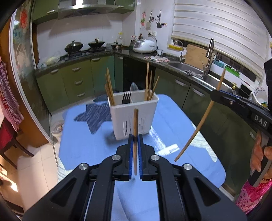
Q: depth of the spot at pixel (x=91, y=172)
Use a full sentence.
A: The camera sees the spot at pixel (x=91, y=172) at a depth of 2.6 in.
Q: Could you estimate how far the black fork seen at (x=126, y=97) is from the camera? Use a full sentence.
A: The black fork seen at (x=126, y=97) lies at roughly 12.9 in from the camera.
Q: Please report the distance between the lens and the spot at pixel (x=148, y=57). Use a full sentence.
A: From where the picture was taken, the spot at pixel (x=148, y=57) is about 42.8 in away.
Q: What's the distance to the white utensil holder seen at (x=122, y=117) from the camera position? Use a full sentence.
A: Along the camera's viewing axis, the white utensil holder seen at (x=122, y=117) is 11.5 in out.
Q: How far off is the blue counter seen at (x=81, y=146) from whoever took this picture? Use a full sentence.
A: Along the camera's viewing axis, the blue counter seen at (x=81, y=146) is 12.9 in out.
